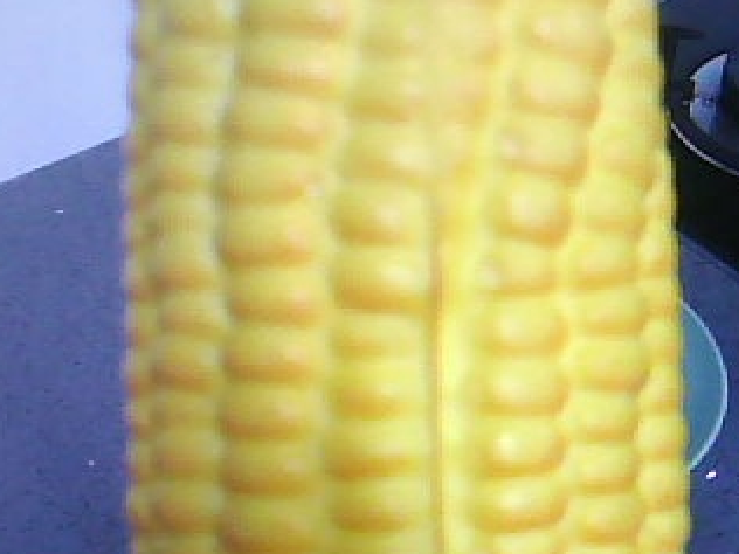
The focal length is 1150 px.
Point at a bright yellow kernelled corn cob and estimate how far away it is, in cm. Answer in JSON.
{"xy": [408, 499], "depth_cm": 8.5}
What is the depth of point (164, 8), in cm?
8.6
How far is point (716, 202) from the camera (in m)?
0.706
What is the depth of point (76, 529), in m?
0.539
